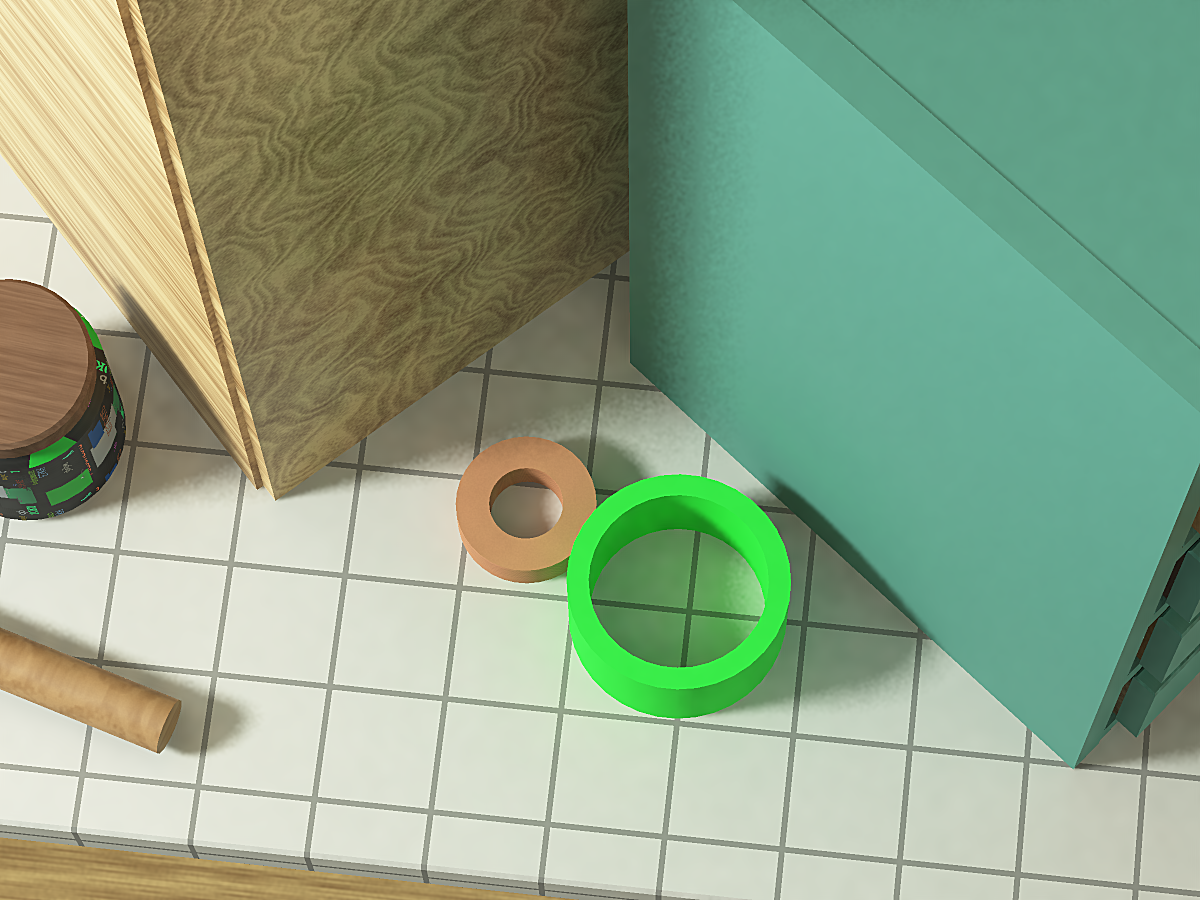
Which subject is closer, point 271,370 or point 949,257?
point 949,257

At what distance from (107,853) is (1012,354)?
4.622 ft

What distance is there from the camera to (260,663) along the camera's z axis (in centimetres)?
176.2

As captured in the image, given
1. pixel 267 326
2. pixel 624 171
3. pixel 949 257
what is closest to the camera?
pixel 949 257

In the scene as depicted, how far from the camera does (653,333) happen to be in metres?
1.74

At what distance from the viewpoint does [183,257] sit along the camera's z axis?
60.46 inches

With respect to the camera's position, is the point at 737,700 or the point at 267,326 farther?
the point at 737,700

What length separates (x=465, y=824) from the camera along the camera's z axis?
1738 millimetres

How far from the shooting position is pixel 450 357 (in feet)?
5.84

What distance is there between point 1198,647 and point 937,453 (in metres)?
0.18

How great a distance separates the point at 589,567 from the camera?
1.72 m

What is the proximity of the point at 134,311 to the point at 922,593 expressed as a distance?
14.25 inches

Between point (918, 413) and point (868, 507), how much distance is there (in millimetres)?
150

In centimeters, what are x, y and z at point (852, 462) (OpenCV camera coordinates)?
(10.2, 0.5, 165.6)

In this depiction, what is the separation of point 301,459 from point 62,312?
0.409 feet

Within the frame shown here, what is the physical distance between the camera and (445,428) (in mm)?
1795

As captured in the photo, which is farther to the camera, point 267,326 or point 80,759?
point 80,759

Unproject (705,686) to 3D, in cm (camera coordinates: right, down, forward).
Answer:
(4.4, 9.9, 170.8)

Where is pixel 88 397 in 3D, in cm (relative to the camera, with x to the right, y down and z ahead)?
(-21.4, -2.2, 171.0)

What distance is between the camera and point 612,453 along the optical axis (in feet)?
5.88

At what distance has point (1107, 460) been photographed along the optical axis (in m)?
1.42

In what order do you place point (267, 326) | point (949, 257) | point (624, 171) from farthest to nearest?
point (624, 171)
point (267, 326)
point (949, 257)

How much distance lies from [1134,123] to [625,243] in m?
0.49
